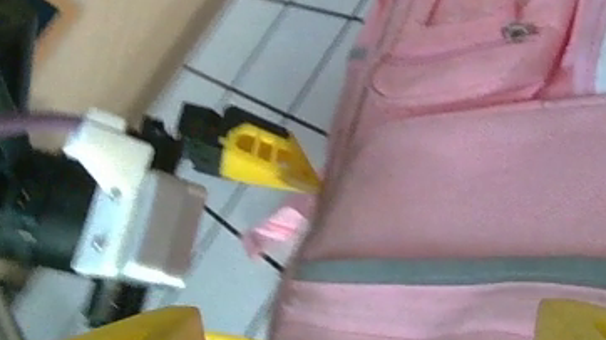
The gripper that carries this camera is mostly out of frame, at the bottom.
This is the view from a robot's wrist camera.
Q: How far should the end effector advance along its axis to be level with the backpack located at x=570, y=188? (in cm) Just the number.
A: 14.2
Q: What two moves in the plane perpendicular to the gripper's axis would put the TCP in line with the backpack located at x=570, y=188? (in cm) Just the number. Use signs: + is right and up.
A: [+8.1, -7.2]
